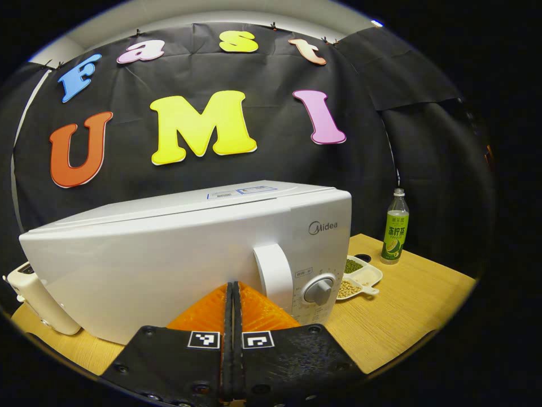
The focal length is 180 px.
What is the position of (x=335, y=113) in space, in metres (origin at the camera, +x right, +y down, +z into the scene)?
(0.290, -0.422, 0.641)

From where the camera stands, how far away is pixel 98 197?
0.364 m

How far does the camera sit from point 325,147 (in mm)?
634

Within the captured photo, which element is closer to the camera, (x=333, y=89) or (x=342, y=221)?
(x=342, y=221)

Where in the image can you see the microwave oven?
[192,254]

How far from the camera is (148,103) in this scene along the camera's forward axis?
1.362 feet

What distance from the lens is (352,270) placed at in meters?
0.355

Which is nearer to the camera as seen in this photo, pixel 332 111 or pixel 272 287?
pixel 272 287

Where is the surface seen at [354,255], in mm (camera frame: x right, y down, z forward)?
(233, 155, 434)

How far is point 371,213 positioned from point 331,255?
673 mm

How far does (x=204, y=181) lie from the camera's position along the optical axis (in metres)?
0.525

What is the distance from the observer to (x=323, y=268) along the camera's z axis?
16.5 centimetres

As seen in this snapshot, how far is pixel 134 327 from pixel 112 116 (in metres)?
0.672

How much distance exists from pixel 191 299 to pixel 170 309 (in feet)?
0.088

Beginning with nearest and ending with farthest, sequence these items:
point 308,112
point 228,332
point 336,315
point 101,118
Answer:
1. point 228,332
2. point 336,315
3. point 101,118
4. point 308,112

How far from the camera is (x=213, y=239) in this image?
124 millimetres

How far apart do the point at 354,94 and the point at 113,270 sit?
1.028 m

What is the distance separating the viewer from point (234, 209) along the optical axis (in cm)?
13.4
